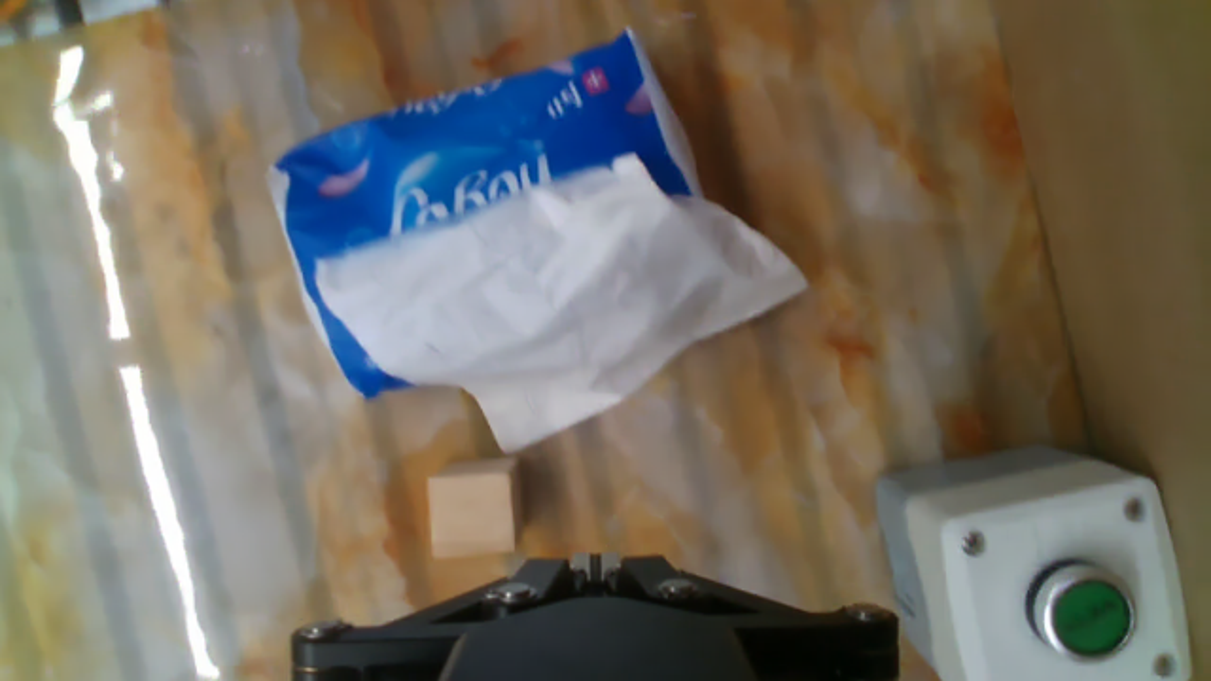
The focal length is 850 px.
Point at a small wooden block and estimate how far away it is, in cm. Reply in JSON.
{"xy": [473, 509], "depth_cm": 31.3}
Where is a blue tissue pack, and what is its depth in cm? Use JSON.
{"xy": [491, 226], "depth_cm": 28.4}
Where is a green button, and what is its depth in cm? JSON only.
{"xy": [1092, 617], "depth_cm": 26.1}
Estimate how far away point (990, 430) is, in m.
0.34
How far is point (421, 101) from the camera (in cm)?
33.8
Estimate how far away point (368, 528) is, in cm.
34.5
